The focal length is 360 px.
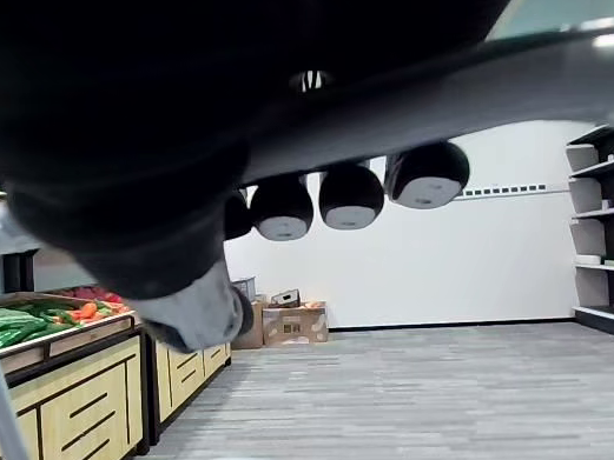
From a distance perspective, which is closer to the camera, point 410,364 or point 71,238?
point 71,238

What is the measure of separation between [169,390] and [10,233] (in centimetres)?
183.6

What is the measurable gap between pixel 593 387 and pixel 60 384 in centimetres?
244.0

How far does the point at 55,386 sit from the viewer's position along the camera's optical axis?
1.112 m

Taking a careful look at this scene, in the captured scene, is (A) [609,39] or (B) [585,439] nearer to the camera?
(A) [609,39]

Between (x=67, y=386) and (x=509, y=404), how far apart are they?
6.357 ft

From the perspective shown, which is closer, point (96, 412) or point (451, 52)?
point (451, 52)

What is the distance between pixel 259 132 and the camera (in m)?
0.067

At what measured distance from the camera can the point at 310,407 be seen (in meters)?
1.868

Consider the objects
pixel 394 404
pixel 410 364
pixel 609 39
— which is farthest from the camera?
pixel 410 364

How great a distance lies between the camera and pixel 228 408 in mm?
1891

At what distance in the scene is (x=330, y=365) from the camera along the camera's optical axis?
249.5 centimetres

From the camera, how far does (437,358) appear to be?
2.507 meters

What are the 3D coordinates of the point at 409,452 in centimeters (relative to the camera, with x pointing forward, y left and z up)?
(143.7, -40.4, -88.4)

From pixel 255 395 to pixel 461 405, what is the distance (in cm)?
109.0

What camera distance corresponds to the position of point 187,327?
0.089 meters

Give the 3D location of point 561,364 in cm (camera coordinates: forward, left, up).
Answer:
(226.0, -153.1, -81.3)

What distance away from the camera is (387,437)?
5.106ft

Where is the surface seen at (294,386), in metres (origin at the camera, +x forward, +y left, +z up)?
(2.160, 0.081, -0.955)

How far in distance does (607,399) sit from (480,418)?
0.649 m

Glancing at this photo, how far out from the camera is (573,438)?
1476mm

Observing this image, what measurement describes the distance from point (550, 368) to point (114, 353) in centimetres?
238.5

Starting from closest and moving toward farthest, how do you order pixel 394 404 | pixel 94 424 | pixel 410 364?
pixel 94 424 < pixel 394 404 < pixel 410 364
